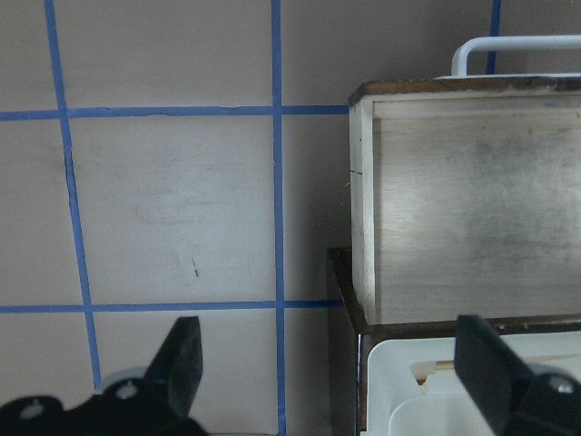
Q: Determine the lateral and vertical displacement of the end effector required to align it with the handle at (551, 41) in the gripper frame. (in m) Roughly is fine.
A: It's 0.21 m to the right and 0.15 m up in the gripper's frame.
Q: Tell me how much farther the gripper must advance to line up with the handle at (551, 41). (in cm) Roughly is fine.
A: 27 cm more.
